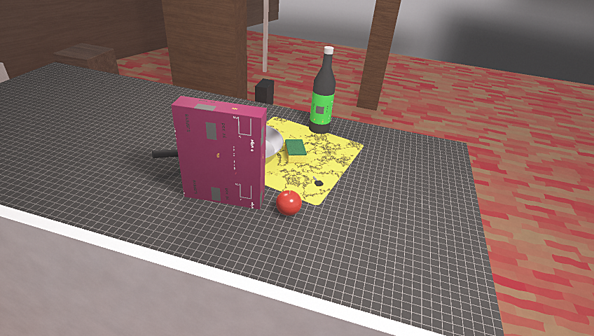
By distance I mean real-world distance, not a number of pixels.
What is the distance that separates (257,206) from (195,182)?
0.566ft

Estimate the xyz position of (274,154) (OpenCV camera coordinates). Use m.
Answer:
(-0.068, -0.042, 1.110)

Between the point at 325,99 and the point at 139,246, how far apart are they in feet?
2.776

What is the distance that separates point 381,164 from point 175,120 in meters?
0.662

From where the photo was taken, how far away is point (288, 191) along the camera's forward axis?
0.937 metres

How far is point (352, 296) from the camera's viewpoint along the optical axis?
2.512 feet

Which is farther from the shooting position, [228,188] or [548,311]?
[548,311]

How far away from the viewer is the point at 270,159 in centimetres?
113.0

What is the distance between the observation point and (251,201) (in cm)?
95.1

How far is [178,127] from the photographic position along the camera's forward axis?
855 millimetres

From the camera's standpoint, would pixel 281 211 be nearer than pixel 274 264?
No

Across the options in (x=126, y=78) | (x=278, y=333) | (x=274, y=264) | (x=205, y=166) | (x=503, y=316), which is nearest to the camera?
(x=278, y=333)

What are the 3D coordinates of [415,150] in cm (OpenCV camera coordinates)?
(41.4, -6.0, 126.7)

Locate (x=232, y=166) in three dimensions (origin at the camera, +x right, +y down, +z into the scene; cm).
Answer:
(-15.9, -0.3, 89.5)

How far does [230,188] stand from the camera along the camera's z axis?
3.075 ft

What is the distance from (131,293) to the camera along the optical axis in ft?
1.919

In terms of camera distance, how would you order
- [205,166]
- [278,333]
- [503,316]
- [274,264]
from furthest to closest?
[503,316] > [205,166] > [274,264] > [278,333]

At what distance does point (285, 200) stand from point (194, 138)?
27.0cm

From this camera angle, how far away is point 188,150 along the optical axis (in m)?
0.888

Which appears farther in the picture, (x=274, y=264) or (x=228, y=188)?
(x=228, y=188)

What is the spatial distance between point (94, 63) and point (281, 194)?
1729 millimetres

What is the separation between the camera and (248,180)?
0.913m

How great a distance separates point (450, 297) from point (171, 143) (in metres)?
0.926
